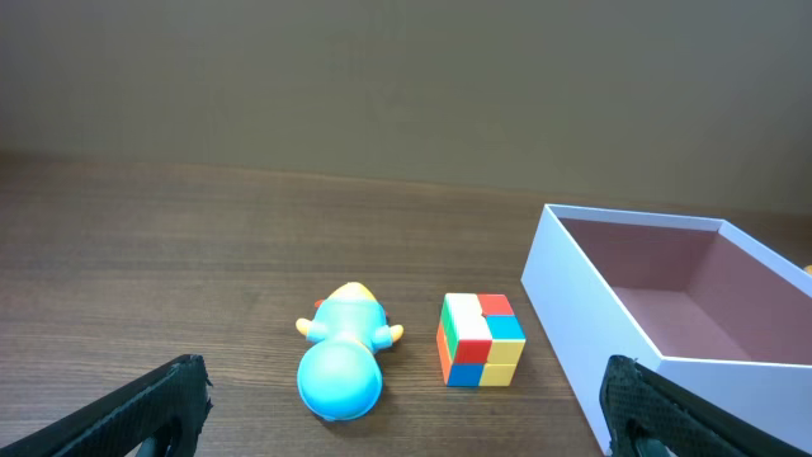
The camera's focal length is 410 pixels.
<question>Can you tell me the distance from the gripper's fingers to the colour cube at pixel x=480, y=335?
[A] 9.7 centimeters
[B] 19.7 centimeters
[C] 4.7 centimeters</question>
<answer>[B] 19.7 centimeters</answer>
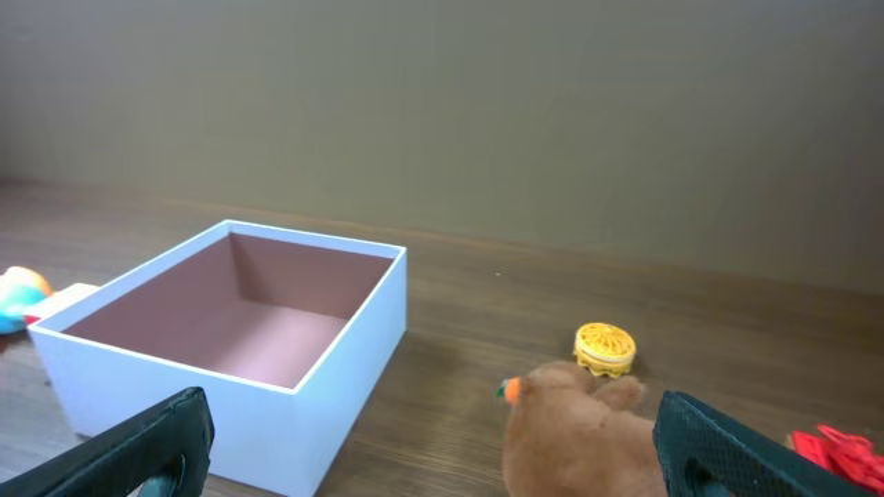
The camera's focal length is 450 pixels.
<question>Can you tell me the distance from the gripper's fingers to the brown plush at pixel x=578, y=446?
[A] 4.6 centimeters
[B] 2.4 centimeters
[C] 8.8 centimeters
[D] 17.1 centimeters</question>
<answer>[D] 17.1 centimeters</answer>
